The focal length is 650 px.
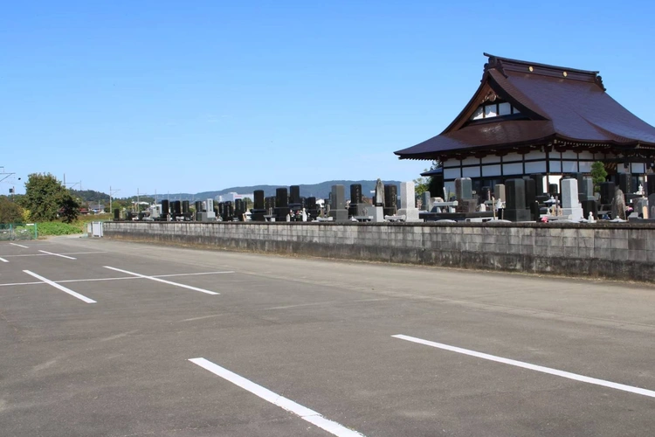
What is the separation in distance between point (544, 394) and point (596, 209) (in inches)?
737

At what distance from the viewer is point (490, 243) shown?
15.3 metres

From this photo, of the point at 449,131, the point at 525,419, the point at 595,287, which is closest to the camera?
the point at 525,419

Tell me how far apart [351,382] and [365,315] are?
3695mm

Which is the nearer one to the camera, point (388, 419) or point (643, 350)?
point (388, 419)

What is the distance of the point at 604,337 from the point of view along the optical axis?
731cm

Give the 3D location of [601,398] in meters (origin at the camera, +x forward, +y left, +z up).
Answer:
(4.93, -2.07, -1.36)

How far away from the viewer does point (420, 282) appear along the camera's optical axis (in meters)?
13.4

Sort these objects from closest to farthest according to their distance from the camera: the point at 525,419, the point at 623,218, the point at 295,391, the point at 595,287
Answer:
the point at 525,419
the point at 295,391
the point at 595,287
the point at 623,218

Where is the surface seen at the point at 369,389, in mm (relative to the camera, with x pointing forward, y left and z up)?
(5312, -345, -1389)

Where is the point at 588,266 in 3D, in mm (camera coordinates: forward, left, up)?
(12969, -5177, -945)

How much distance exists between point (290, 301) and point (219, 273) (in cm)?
638

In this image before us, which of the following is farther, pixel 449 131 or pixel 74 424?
pixel 449 131

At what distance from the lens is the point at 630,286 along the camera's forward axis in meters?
11.7

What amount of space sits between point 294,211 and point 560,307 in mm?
26391

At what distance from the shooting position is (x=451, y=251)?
53.9ft

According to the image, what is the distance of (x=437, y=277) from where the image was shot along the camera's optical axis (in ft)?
47.2

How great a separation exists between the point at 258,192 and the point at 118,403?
2903 centimetres

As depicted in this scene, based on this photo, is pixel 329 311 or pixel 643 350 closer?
pixel 643 350

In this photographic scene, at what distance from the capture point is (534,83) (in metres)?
40.2

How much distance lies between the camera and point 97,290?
13375 millimetres

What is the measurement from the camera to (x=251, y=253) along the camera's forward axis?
2638 centimetres

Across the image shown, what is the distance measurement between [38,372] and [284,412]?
284 cm
